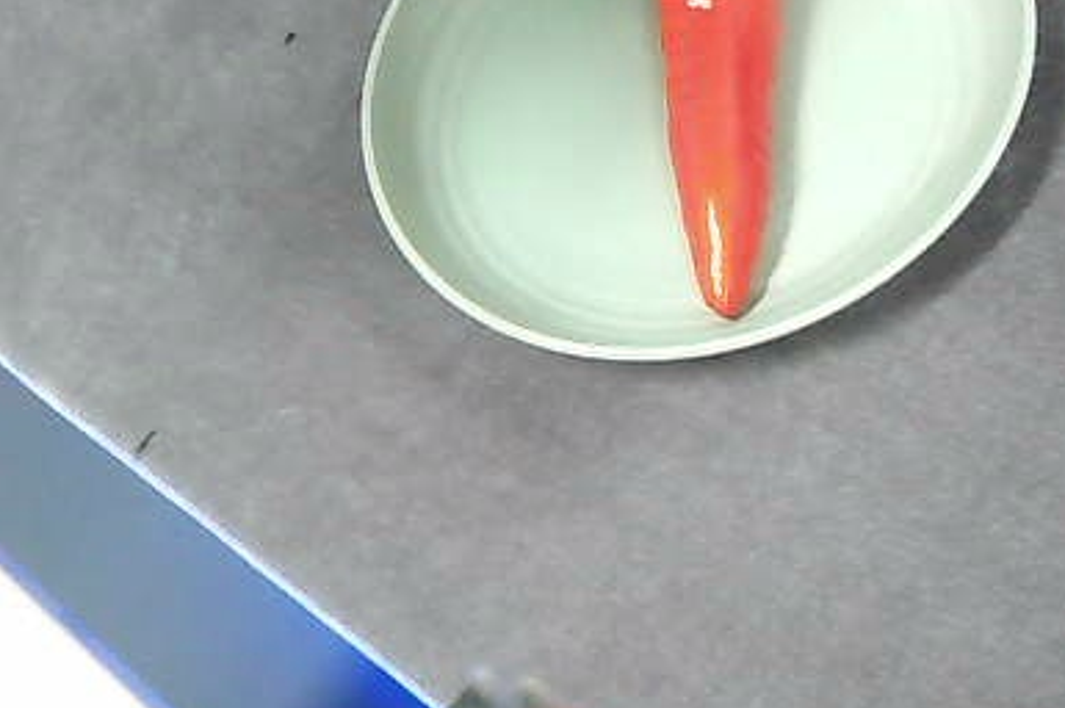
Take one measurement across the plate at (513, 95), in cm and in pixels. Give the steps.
True size ~ 19.6 cm
Edge pixels: (364, 96), (1031, 77)
Apparent size = sqrt((1031 - 364)**2 + (96 - 77)**2) = 667 px
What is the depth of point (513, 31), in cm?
42.0
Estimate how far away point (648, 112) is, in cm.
39.2
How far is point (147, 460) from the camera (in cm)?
39.9
